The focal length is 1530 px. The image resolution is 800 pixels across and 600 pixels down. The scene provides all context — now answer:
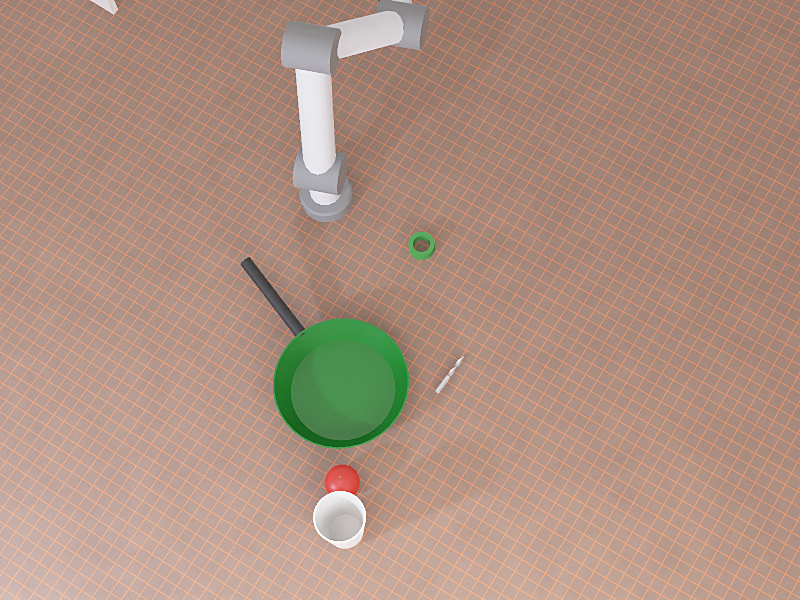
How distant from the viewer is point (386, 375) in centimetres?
272.1

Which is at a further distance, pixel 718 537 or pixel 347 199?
pixel 347 199

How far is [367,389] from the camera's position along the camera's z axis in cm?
271.4

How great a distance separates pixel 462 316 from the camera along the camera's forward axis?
2757 mm

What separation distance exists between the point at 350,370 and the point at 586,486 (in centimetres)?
46.3

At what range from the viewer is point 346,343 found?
2747 millimetres

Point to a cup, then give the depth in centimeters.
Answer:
[340,519], 263.3 centimeters

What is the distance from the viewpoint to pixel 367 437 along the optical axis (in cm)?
266.0

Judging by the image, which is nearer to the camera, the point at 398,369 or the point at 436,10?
the point at 398,369

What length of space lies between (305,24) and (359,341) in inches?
23.31

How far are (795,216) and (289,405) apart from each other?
0.978m

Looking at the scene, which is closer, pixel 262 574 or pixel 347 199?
pixel 262 574

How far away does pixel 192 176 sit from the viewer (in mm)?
2890

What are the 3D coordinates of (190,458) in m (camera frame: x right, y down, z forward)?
(-0.368, 0.278, 2.692)

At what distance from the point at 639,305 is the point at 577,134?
1.176ft

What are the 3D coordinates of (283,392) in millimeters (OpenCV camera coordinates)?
(-205, 163, 2701)

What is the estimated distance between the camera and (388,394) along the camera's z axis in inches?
106.62

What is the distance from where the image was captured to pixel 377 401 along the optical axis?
8.874ft
